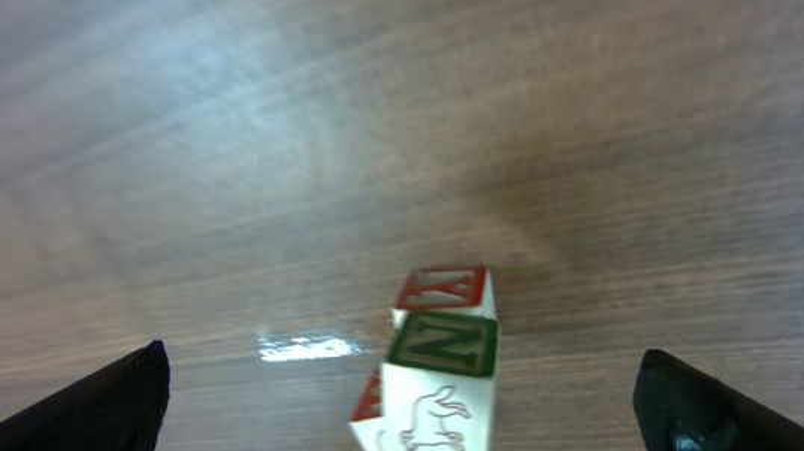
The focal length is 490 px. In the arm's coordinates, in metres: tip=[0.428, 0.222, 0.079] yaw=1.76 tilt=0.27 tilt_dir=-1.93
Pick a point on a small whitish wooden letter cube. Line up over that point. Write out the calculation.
Small whitish wooden letter cube: pixel (441, 359)
Spot straight below the gripper: (458, 220)
Offset right in the image: about 0.002 m
Offset up in the image: about -0.022 m
Image right, in the arm's axes = (cos(yaw), sin(yaw)) = (cos(1.76), sin(1.76)) = (-0.188, 0.982)
Image up, in the arm's axes = (-sin(yaw), cos(yaw)) = (-0.982, -0.188)
Move = offset right * image right + offset up * image up = 0.002 * (-0.188, 0.982) + (-0.022) * (-0.982, -0.188) = (0.021, 0.006) m
Target = tip + move = (0.428, 0.222) + (0.021, 0.006) = (0.449, 0.228) m
Distance to move = sqrt(0.021^2 + 0.006^2) = 0.022 m
Lined up already (within 0.02 m)? 0.022 >= 0.02, so no
